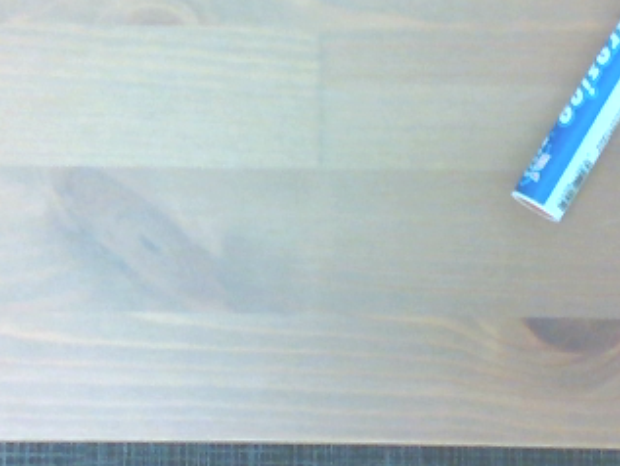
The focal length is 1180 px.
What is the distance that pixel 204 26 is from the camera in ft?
1.191

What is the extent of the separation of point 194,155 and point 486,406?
11.8 cm

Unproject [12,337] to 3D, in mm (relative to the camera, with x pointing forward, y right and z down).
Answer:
(365, -91, 32)

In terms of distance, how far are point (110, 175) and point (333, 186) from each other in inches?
2.71

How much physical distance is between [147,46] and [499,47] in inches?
4.28

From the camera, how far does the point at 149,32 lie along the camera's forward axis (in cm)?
36.3

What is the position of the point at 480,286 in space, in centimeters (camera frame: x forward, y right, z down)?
(36.6, 5.2, 1.6)

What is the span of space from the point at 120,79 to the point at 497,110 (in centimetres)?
11.7

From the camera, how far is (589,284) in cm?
36.6

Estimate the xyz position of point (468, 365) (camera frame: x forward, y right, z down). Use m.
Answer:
(0.366, 0.049, 0.040)

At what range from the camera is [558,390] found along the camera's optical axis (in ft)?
1.203

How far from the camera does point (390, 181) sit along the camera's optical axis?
0.365 meters

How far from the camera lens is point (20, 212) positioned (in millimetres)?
364

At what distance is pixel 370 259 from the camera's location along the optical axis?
36.5 cm

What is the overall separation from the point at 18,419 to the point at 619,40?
8.44 inches

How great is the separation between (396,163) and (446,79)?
3.0 centimetres

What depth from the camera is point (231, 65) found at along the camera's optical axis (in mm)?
363

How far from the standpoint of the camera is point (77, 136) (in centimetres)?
36.4
